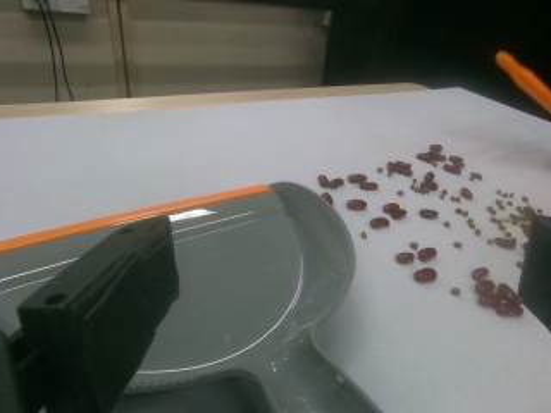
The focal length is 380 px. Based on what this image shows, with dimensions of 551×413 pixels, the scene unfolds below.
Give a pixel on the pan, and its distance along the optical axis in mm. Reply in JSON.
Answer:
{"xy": [229, 284], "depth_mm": 203}

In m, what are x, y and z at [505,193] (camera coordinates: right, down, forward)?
(0.211, -0.012, 0.323)

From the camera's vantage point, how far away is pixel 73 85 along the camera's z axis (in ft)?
4.28

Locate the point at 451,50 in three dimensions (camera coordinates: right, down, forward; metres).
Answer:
(0.581, -0.513, 1.174)

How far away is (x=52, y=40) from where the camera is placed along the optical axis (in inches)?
47.68

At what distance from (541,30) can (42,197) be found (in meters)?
1.12

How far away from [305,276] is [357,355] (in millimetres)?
56

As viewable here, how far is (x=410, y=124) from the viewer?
17.99 inches

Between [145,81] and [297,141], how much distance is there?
4.078ft

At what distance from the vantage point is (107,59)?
1.33 m

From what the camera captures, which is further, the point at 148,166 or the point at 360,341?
the point at 148,166

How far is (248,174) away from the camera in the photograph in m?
0.31

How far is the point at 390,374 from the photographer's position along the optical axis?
16.6 cm

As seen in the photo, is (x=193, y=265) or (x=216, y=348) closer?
(x=216, y=348)

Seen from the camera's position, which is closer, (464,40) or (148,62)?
(464,40)

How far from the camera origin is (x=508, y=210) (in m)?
0.30

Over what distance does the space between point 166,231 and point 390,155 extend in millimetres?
320

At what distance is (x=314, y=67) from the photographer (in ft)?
5.76
